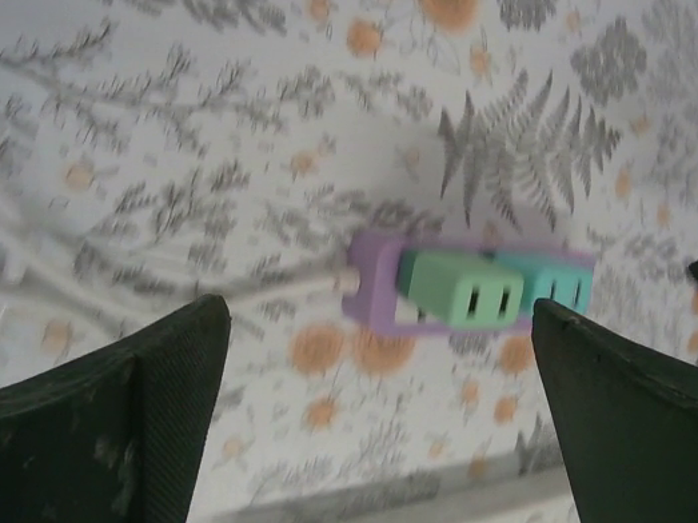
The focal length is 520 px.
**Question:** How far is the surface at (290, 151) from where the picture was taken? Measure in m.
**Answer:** 0.254 m.

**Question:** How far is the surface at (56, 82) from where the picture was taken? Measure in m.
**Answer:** 0.207 m.

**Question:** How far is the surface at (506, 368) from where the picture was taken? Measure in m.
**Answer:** 0.350 m.

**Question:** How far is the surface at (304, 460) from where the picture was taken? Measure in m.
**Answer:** 0.293 m.

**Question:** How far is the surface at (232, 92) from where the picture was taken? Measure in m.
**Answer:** 0.236 m.

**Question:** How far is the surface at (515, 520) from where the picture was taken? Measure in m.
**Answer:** 0.337 m.

